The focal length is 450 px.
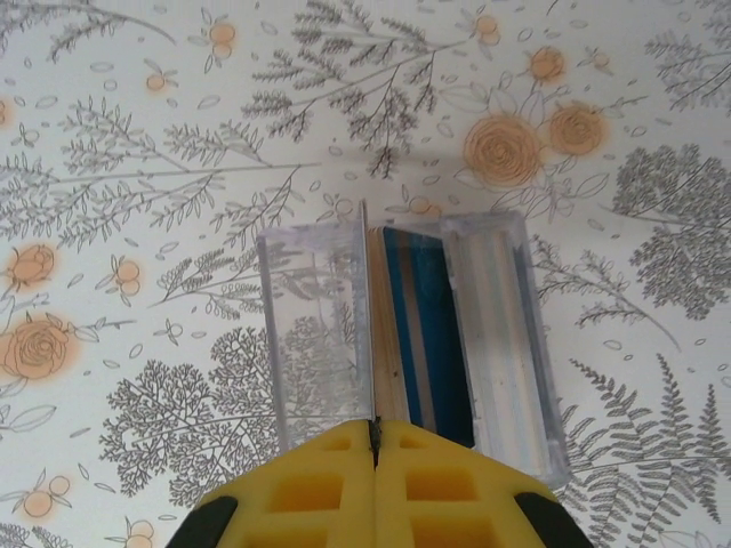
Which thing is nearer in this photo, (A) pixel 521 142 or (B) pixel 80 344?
(B) pixel 80 344

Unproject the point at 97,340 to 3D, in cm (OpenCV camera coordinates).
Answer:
(-12.6, 3.1, 20.5)

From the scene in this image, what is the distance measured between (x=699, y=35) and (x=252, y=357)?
0.960ft

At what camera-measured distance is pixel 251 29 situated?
233 mm

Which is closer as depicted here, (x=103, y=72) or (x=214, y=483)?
(x=214, y=483)

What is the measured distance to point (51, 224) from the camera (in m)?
0.213

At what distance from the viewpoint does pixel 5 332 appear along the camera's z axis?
8.03 inches

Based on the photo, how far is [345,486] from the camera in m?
0.066

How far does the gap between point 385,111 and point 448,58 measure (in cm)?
4.6

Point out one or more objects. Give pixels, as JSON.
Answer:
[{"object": "thin credit card", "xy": [366, 297]}, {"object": "clear box", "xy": [503, 331]}]

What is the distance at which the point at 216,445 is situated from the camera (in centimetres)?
20.0

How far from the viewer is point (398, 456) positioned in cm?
7.3

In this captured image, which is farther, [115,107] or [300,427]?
[115,107]

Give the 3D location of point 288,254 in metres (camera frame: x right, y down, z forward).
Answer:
(-0.038, -0.009, 0.213)

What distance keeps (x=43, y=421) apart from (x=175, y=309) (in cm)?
7.5

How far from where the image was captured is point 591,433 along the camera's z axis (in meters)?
0.208

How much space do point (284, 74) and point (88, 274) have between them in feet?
0.453

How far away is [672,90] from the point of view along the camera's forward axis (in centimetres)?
23.7
